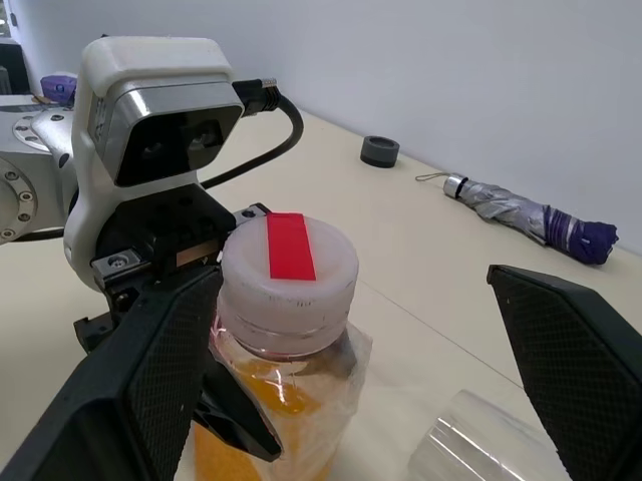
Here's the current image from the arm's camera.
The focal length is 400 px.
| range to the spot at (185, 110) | 0.120m. |
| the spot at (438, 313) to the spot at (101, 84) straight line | 0.337m. |
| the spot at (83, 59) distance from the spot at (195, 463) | 0.201m. |
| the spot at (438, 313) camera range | 0.375m. |
